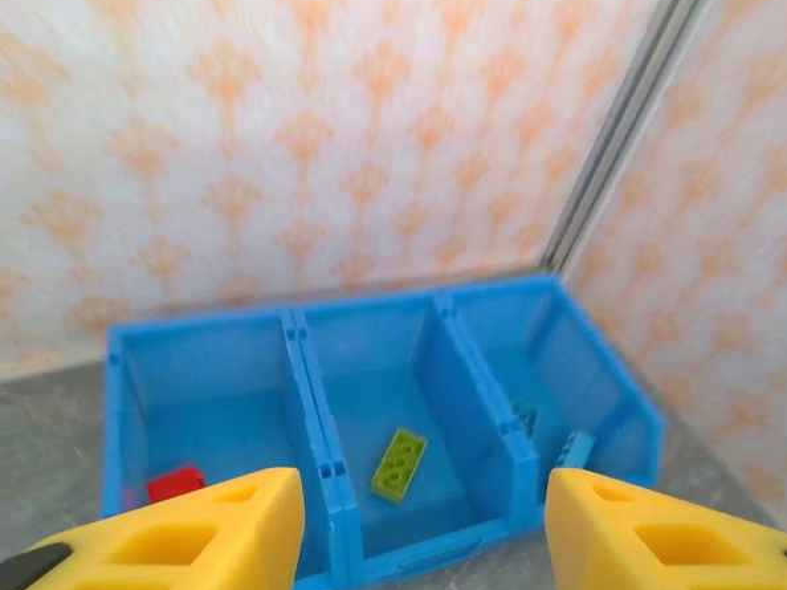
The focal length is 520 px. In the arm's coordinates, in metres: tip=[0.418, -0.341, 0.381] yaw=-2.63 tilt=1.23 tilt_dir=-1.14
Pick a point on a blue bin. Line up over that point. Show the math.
Blue bin: at (308, 378)
Going straight down, the gripper lands: below the image
Error right in the image ≈ -0.038 m
Error up in the image ≈ 0.220 m
Image right, in the arm's axes = (cos(yaw), sin(yaw)) = (cos(-2.63), sin(-2.63)) = (-0.872, -0.490)
Image up, in the arm's axes = (-sin(yaw), cos(yaw)) = (0.490, -0.872)
Move = error right × image right + error up × image up = -0.038 × (-0.872, -0.490) + 0.220 × (0.490, -0.872) = (0.141, -0.173) m
Goal = tip + move = (0.418, -0.341) + (0.141, -0.173) = (0.559, -0.514) m
Length of the move = √(0.141² + (-0.173)²) = 0.223 m
Lined up already (within 0.02 m)? 0.223 ≥ 0.02, so no
